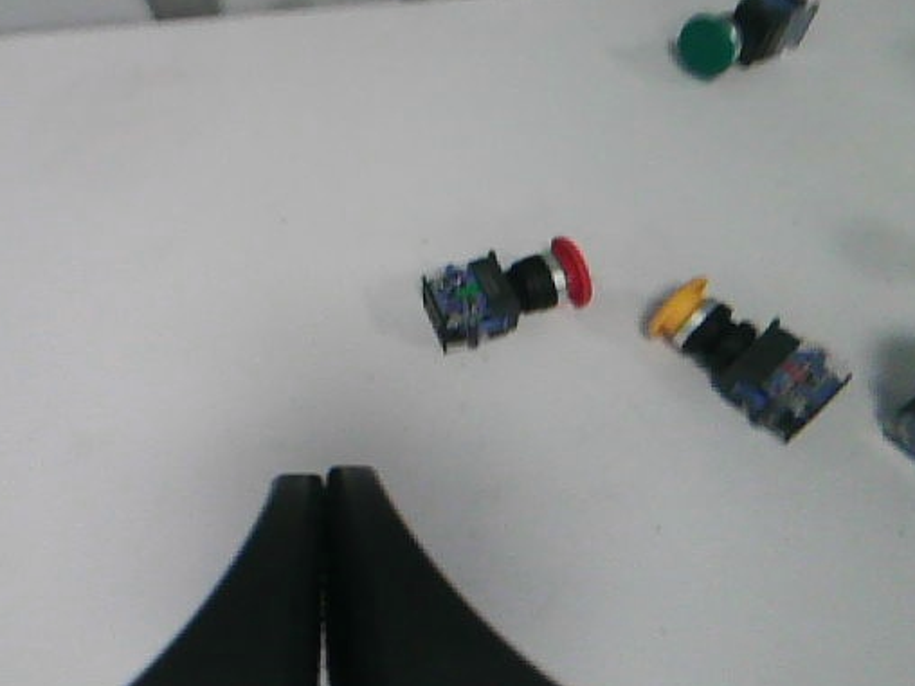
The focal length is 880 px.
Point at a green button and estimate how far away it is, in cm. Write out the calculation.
Location: (708, 40)
Endpoints: (678, 45), (739, 45)
Span in pixels = 739 − 678 = 61 px
Physical span ≈ 3.5 cm
Depth = focal length × physical span / span in pixels = 880 × 3.5 / 61 = 50.5 cm
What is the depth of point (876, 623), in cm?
34.9
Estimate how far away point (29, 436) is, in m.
0.42
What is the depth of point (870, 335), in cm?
42.4
